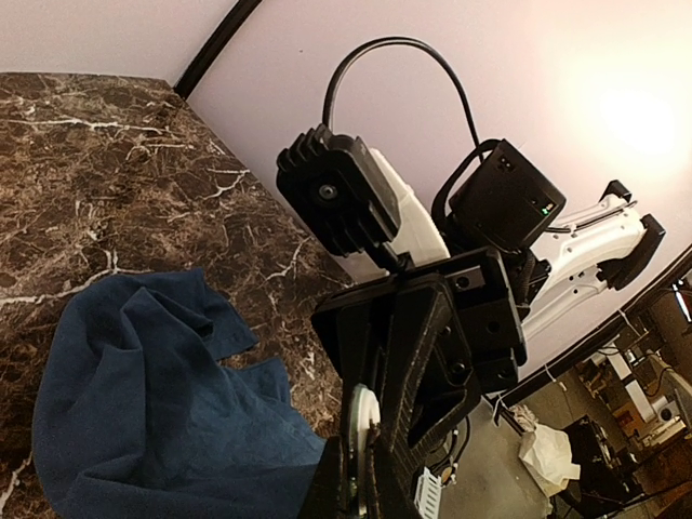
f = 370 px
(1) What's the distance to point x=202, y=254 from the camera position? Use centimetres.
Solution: Maybe 44.1 cm.
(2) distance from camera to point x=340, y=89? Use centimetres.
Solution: 65.0 cm, roughly.
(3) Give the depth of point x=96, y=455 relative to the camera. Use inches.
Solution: I'd say 7.4 in.
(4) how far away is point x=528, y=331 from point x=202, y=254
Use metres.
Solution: 0.443 m or so.
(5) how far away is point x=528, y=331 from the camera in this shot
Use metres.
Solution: It's about 0.461 m away.
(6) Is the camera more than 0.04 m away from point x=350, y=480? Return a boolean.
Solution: True
